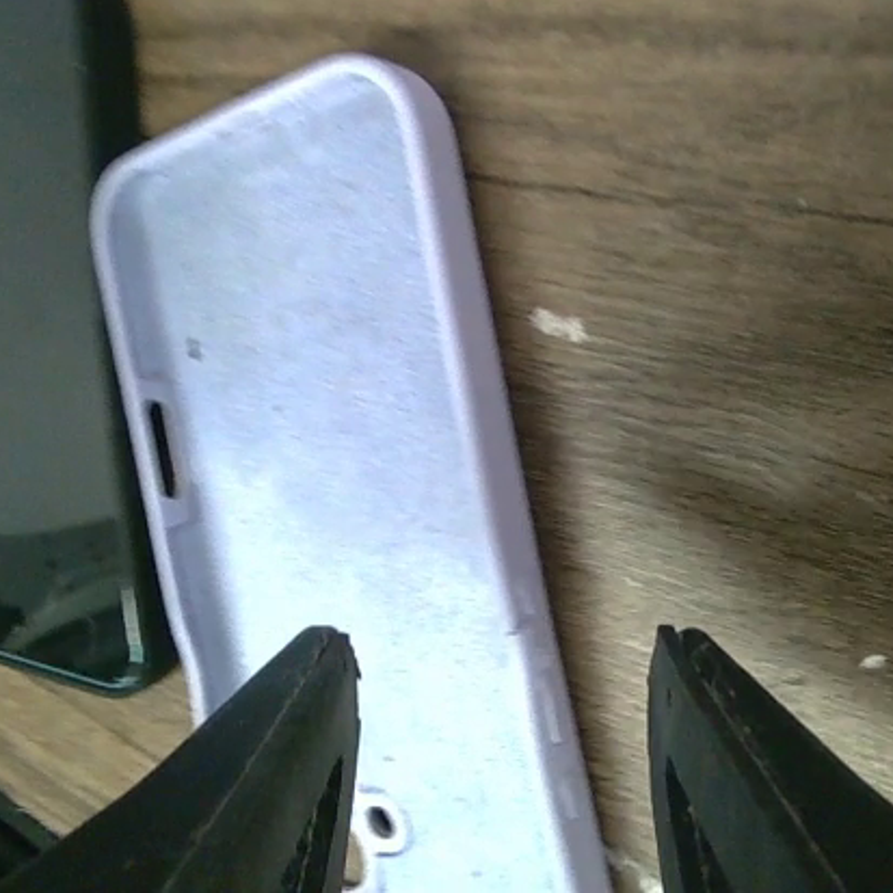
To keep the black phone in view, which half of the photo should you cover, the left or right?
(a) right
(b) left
(a) right
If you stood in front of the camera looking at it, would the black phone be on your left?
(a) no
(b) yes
(a) no
